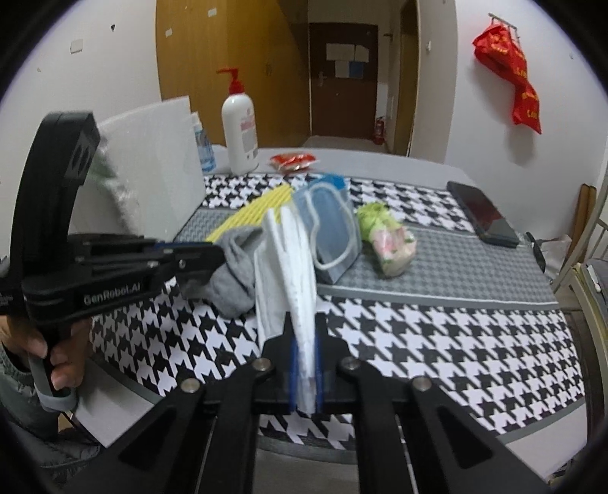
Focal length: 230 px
Distance of pixel (400, 258) from the lens? Measure in millimeters. Format: JSON
=> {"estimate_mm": 189}
Pixel (198, 364) to pixel (464, 215), how far? Measure in millimeters. Format: JSON
=> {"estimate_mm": 368}
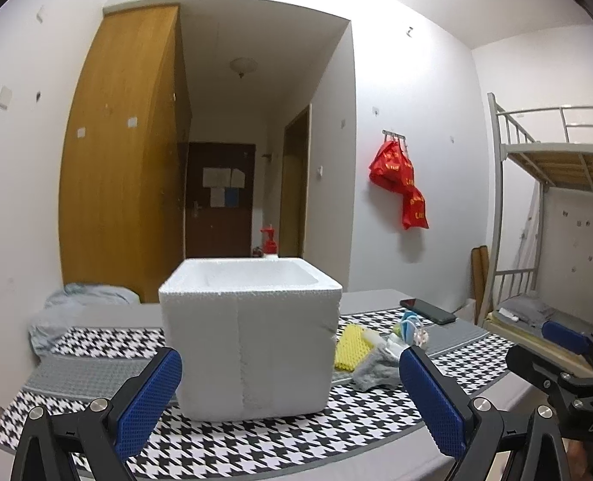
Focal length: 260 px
Distance of pixel (82, 401) from the lens? Measure in millimeters. Format: JSON
=> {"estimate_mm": 208}
Pixel (194, 397) to pixel (293, 101), how far? Measure in millimeters. Format: JSON
=> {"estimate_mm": 3101}
